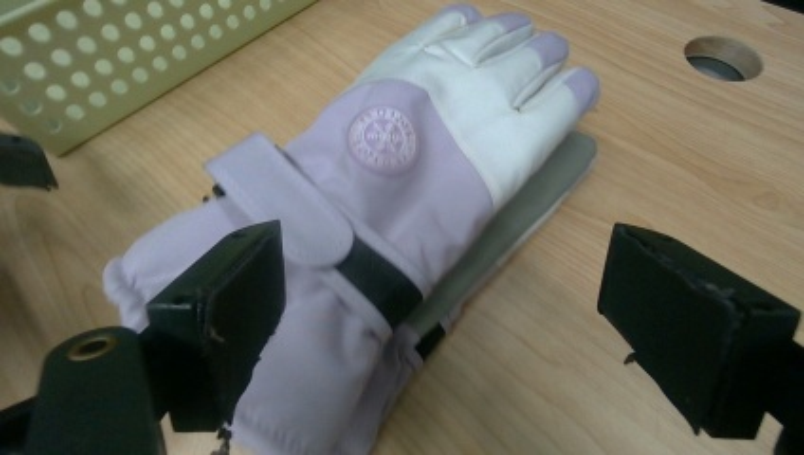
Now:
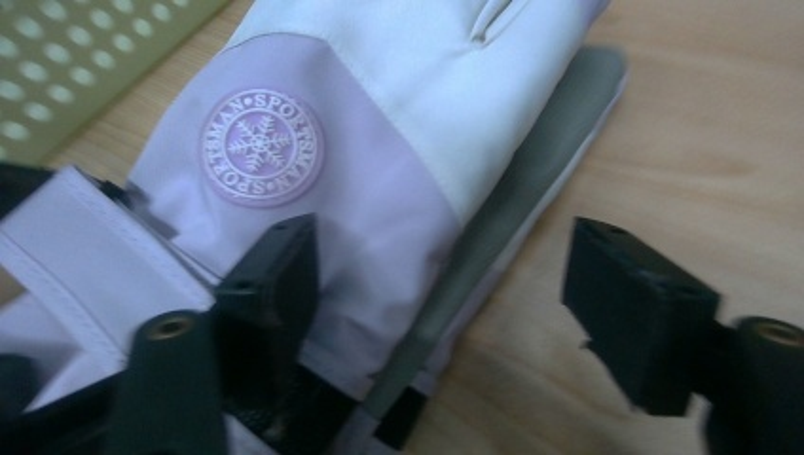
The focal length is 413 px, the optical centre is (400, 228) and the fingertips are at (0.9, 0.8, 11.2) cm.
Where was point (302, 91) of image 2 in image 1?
[410, 115]
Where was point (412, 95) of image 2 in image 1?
[473, 132]
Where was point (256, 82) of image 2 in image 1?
[387, 103]
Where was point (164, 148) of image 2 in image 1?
[318, 132]
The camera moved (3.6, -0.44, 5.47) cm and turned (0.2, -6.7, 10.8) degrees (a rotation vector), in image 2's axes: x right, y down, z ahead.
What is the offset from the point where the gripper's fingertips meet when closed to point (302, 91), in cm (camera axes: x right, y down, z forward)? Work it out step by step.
Match in image 1: (410, 115)
Lens distortion: small
Without the rotation = (410, 115) rotated by (-0.2, 6.7, -10.8) degrees = (437, 111)
Parallax in x = 437 - 302 = 135 px
Pixels from centre = 437 - 400 = 37 px
Depth = (focal length * move right - pixels from centre * move ahead) / parallax = (413 * 3.6 - 37 * 5.47) / 135 = (1486.8 - 202.39) / 135 = 1284.41 / 135 = 9.5 cm
Right of the camera = (x - centre x) * depth / focal length = (302 - 400) * 9.5 / 413 = -2.3 cm
Down from the camera = (y - centre y) * depth / focal length = (91 - 228) * 9.5 / 413 = -3.2 cm
Offset = (right, down, depth) - fingertips = (-2.3, -3.2, 9.5) - (0.9, 0.8, 11.2) = (-3.2, -4.0, -1.7) cm
Between the fingers? no
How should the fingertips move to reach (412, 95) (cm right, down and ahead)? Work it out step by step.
Match in image 1: (473, 132)
Lens distortion: small
Without the rotation = (473, 132) rotated by (-0.2, 6.7, -10.8) degrees = (504, 114)
Parallax in x = 504 - 412 = 92 px
Pixels from centre = 504 - 400 = 104 px
Depth = (focal length * move right - pixels from centre * move ahead) / parallax = (413 * 3.6 - 104 * 5.47) / 92 = (1486.8 - 568.88) / 92 = 917.92 / 92 = 10.0 cm
Right of the camera = (x - centre x) * depth / focal length = (412 - 400) * 10.0 / 413 = 0.3 cm
Down from the camera = (y - centre y) * depth / focal length = (95 - 228) * 10.0 / 413 = -3.2 cm
Offset = (right, down, depth) - fingertips = (0.3, -3.2, 10.0) - (0.9, 0.8, 11.2) = (-0.6, -4.0, -1.2) cm
Between the fingers? no
